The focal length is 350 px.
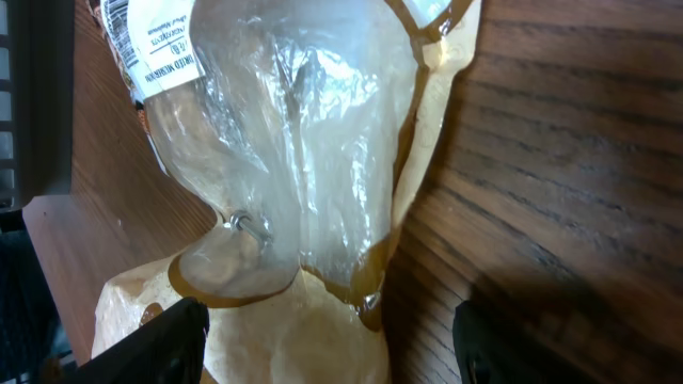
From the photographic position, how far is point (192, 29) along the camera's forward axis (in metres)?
0.095

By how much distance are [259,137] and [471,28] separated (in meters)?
0.064

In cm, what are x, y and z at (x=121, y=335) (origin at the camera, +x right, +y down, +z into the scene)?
(-8.9, 6.0, 14.1)

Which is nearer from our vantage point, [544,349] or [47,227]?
[544,349]

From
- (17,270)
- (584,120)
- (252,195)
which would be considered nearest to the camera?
(584,120)

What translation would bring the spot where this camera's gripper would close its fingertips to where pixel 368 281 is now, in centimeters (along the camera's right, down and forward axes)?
(0.8, -1.2, -0.9)

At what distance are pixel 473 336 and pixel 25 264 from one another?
1.355 metres

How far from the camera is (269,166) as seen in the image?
10.3 cm

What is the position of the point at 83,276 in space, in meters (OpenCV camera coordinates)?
(-0.264, 0.090, 0.356)

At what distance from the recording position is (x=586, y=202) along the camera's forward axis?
0.078m

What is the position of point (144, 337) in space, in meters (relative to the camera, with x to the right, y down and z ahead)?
(-0.040, 0.030, 0.070)

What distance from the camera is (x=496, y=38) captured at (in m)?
0.088

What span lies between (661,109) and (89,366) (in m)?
0.119

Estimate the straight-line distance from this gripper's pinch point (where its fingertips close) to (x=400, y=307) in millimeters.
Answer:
27

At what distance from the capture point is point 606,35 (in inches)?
2.90

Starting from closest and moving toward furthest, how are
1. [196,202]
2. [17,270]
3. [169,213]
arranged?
[196,202]
[169,213]
[17,270]

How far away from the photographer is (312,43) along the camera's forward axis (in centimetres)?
8.5

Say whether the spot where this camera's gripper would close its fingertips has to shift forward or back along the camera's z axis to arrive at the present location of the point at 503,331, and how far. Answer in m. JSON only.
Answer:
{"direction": "back", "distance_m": 0.021}

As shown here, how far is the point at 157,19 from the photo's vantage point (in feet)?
0.335

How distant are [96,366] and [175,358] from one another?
0.016m

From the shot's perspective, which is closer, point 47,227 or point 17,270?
point 47,227

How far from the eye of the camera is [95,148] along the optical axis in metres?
0.299

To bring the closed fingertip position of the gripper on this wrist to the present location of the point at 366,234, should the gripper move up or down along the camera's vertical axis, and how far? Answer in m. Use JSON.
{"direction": "up", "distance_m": 0.024}

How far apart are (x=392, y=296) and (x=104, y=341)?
134 millimetres

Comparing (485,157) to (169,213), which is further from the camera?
(169,213)

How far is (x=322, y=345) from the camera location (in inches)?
3.69

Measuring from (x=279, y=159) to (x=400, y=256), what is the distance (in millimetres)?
49
